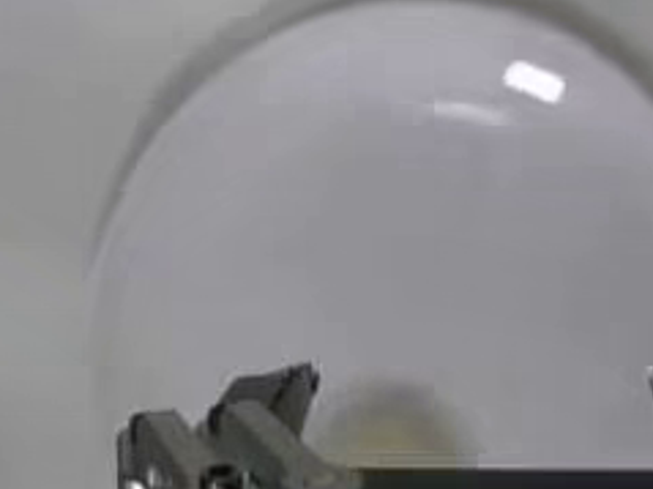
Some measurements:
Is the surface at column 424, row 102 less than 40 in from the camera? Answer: yes
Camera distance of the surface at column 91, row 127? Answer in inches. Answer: 17.1
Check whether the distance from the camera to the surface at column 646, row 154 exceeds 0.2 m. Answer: yes
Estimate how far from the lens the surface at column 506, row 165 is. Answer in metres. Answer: 0.435
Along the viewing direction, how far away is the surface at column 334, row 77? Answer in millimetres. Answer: 421
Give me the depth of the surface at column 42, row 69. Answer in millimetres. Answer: 433
